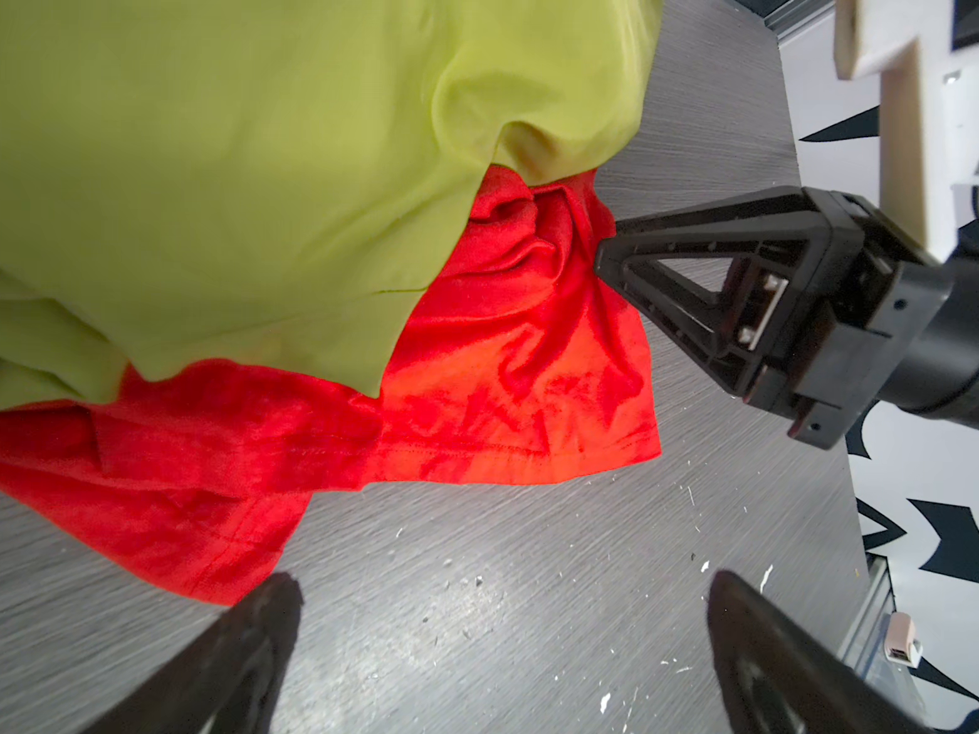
Prompt: How far left or right of the fingertips is the cloth located at x=175, y=183? Report lengths in metres.
Response: Left: 0.064 m.

Prompt: Tell me how much farther the gripper must advance to line up with the cloth located at x=175, y=183. Report lengths in metres.
Response: About 0.031 m.

Prompt: Looking at the wrist feed, should the fingers be moved up or down to point at the cloth located at x=175, y=183?
Response: Up.

